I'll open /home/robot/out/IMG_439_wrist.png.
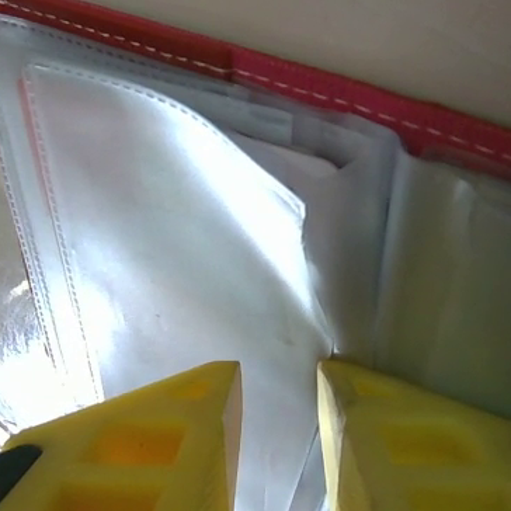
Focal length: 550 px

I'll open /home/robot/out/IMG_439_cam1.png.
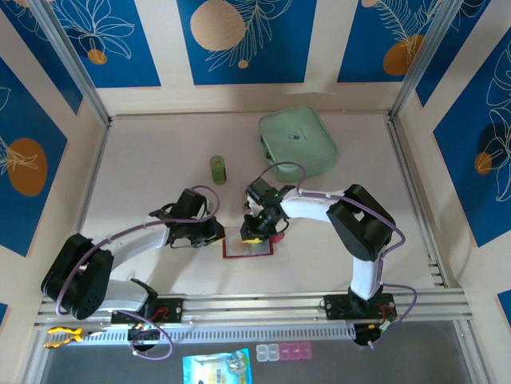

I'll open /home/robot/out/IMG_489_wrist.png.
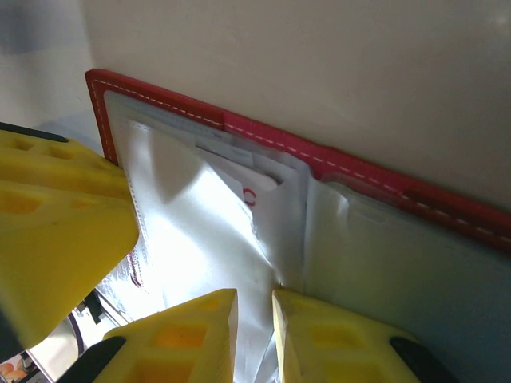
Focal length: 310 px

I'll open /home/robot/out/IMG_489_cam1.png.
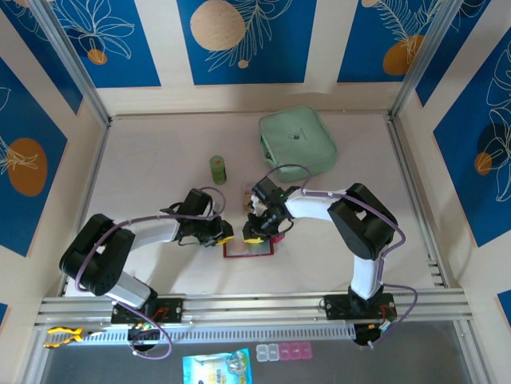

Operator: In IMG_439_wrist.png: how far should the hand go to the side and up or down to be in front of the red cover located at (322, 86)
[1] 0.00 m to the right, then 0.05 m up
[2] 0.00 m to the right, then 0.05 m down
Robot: 1
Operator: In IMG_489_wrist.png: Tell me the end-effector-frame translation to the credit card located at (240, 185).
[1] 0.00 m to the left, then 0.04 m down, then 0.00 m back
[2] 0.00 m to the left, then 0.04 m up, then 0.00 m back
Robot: 2
